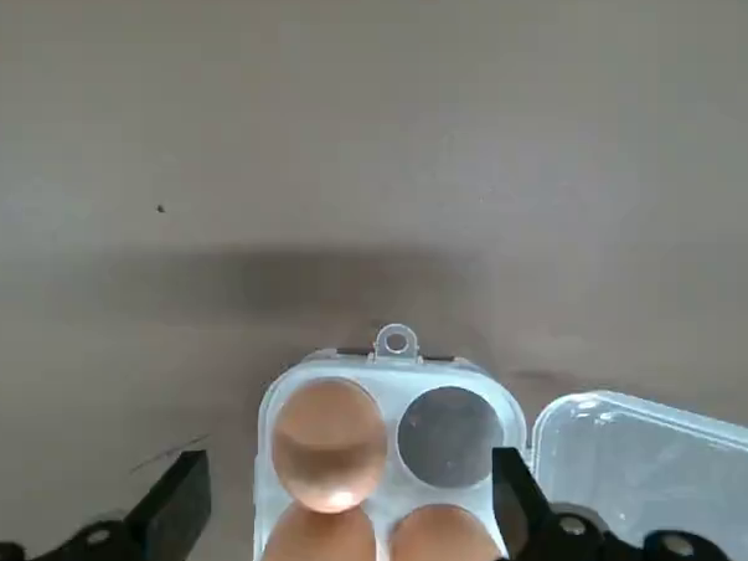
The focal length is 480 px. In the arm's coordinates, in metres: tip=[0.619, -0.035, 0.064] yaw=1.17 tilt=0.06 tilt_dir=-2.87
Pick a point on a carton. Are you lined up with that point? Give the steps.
Carton: at (393, 355)
Where the gripper would land: (359, 433)
Offset right in the picture ≈ 0.012 m
Offset up in the picture ≈ 0.023 m
Picture right, in the arm's axes = (cos(yaw), sin(yaw)) = (cos(1.17), sin(1.17)) = (0.390, 0.921)
Picture up, in the arm's axes = (-sin(yaw), cos(yaw)) = (-0.921, 0.390)
Move = offset right · picture right + offset up · picture up = 0.012 · (0.390, 0.921) + 0.023 · (-0.921, 0.390) = (-0.017, 0.020) m
Goal = tip + move = (0.619, -0.035) + (-0.017, 0.020) = (0.602, -0.015) m
Distance to move = √((-0.017)² + 0.020²) = 0.026 m
Lined up (within 0.02 m)? 0.026 ≥ 0.02, so no
